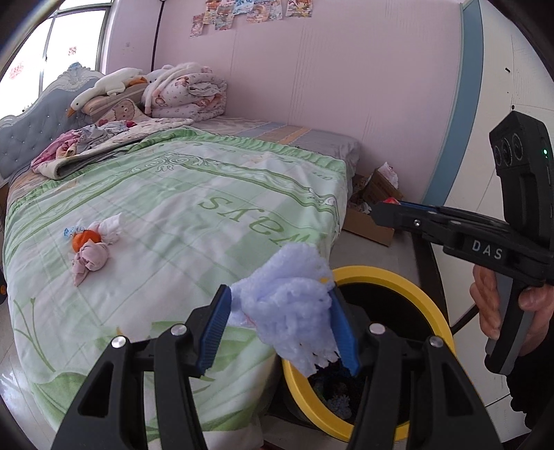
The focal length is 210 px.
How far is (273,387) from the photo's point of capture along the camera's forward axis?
199 millimetres

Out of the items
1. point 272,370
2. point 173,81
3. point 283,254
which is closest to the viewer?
point 283,254

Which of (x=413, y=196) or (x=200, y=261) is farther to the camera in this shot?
(x=413, y=196)

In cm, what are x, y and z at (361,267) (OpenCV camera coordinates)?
(13.7, 5.1, 32.6)

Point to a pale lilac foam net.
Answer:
[291,307]

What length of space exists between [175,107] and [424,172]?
6.351 feet

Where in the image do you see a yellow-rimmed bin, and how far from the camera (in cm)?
[381,273], 32.5 cm

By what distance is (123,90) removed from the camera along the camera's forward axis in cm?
108.4

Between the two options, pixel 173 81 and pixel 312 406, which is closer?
pixel 312 406

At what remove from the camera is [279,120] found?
61.32 inches

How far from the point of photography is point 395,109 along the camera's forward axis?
45.19 inches

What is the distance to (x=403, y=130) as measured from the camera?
1.206 metres

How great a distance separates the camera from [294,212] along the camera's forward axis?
0.437 m

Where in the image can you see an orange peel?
(86, 238)

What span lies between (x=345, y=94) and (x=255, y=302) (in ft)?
5.394

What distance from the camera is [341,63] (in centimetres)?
110.8

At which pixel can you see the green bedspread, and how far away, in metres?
(194,221), 0.353 metres

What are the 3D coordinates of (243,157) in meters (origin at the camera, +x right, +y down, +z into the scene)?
(-0.116, -0.268, 0.684)

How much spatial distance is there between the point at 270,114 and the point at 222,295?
1.782 meters

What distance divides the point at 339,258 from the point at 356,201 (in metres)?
0.537

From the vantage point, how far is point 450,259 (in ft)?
2.630

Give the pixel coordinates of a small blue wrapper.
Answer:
[70, 231]
